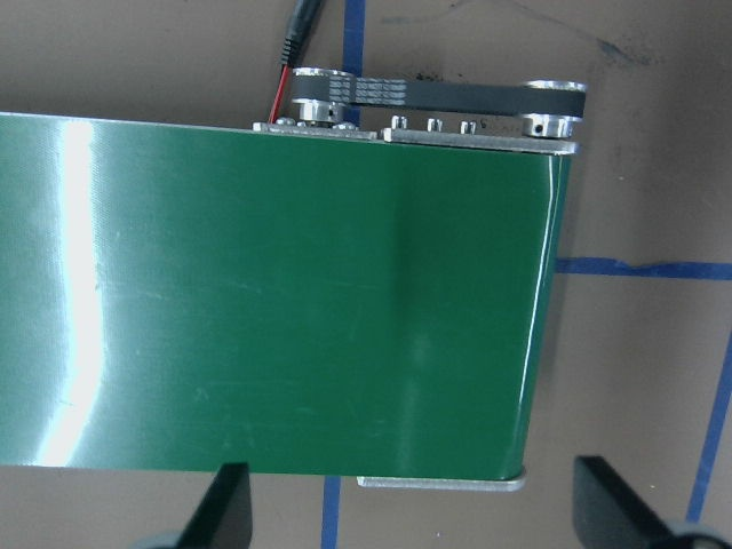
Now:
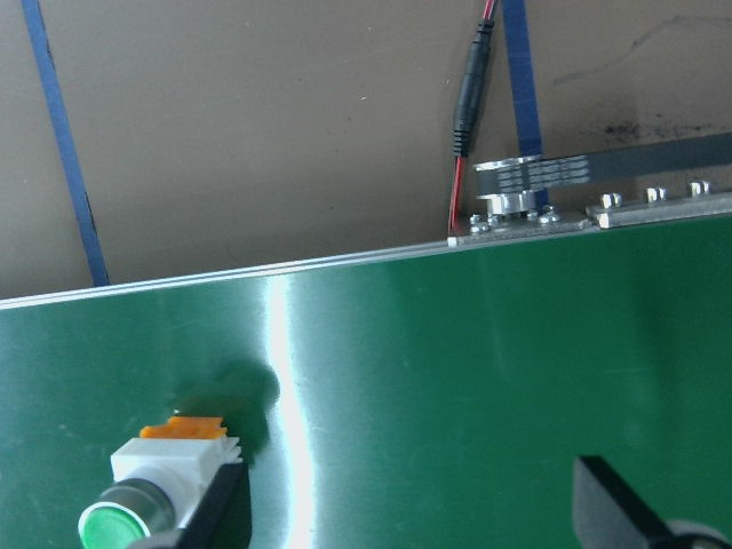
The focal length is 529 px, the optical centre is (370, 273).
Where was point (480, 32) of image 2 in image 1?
out of view
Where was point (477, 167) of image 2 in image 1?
[297, 71]
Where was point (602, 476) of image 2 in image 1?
on the gripper
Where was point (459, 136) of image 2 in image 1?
[288, 45]
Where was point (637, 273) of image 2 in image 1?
[406, 186]
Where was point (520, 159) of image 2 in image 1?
[335, 72]
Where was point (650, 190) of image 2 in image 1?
[430, 120]
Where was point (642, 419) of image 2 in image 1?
[390, 311]
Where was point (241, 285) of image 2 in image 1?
[33, 125]
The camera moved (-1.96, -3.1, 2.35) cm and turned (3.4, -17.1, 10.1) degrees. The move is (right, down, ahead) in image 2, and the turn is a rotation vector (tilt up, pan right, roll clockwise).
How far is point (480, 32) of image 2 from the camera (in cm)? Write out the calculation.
Match in image 1: out of view, so can't triangulate
Estimated depth ≈ 23.7 cm
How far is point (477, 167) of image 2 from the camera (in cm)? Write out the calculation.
Match in image 1: (297, 71)
Lens distortion: small
With the camera's turn undone = (297, 71) rotated by (-3.4, 17.1, -10.1) degrees = (424, 109)
Shift in y = 109 − 167 = -58 px
Pixels from centre = 109 − 273 = -164 px
Depth = (focal length × move down − pixels from centre × move ahead) ÷ shift = (529 × (-3.1) − (-164) × 2.35) ÷ (-58) = (-1639.9 − (-385.4)) ÷ (-58) = -1254.5 ÷ (-58) = 21.6 cm
